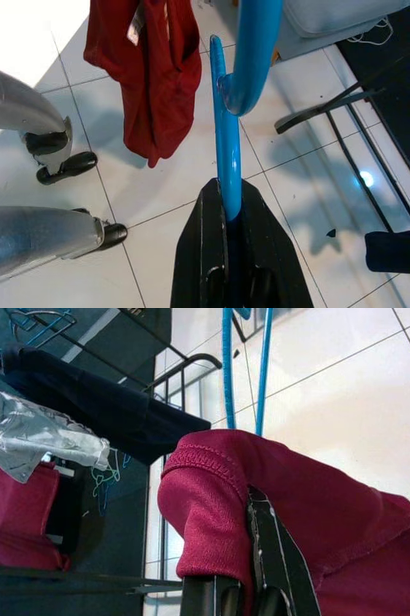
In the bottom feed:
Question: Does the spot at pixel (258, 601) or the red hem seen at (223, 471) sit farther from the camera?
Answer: the red hem seen at (223, 471)

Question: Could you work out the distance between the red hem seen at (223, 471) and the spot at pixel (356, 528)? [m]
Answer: 0.074 m

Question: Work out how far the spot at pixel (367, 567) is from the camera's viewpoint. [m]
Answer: 0.120 m

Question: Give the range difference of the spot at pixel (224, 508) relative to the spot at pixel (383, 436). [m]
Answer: -0.761 m

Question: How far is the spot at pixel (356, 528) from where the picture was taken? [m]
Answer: 0.123 m

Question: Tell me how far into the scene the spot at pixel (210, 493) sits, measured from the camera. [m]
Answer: 0.081 m

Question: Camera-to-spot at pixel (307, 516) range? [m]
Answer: 0.119 m

